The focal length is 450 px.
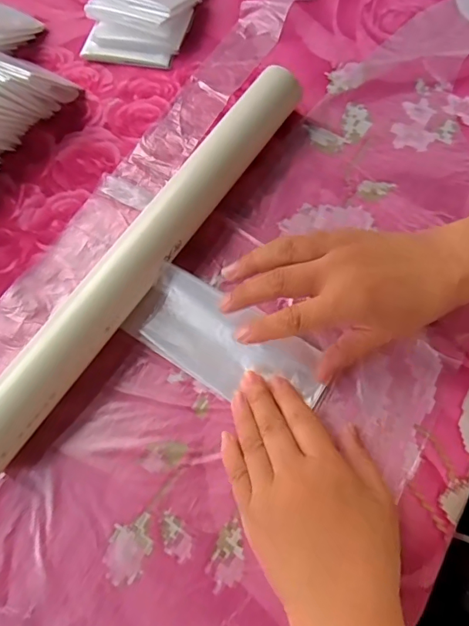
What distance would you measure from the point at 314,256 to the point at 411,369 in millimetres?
109

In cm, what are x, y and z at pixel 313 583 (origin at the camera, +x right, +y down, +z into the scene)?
(3.9, 13.3, 22.7)

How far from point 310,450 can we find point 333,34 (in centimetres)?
37.1

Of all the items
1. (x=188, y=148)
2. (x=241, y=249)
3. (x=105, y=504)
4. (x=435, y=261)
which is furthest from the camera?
(x=188, y=148)

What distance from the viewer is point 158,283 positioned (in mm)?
318

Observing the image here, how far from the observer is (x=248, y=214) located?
1.151 ft

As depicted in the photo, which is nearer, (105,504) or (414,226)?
(105,504)

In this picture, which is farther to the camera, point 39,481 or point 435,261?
point 39,481

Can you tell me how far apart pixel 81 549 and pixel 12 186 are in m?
0.279

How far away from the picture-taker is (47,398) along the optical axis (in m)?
0.286

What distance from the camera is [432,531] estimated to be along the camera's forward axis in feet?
0.913

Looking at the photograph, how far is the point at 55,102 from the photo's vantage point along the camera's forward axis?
0.386 meters

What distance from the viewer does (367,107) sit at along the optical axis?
0.374 m

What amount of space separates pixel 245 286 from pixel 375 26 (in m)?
0.307

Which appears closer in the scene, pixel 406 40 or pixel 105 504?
pixel 105 504

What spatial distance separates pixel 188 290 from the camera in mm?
318

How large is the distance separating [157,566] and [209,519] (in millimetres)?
40

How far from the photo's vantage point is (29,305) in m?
0.335

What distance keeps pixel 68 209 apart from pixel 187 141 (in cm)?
11.5

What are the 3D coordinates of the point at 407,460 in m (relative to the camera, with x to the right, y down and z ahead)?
(0.110, 0.094, 0.288)

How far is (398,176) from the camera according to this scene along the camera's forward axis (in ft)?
1.159

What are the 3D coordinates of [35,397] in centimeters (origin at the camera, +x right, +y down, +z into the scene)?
(-12.3, 5.2, 28.2)

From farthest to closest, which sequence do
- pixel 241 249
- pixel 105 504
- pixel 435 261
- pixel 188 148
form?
pixel 188 148
pixel 241 249
pixel 105 504
pixel 435 261
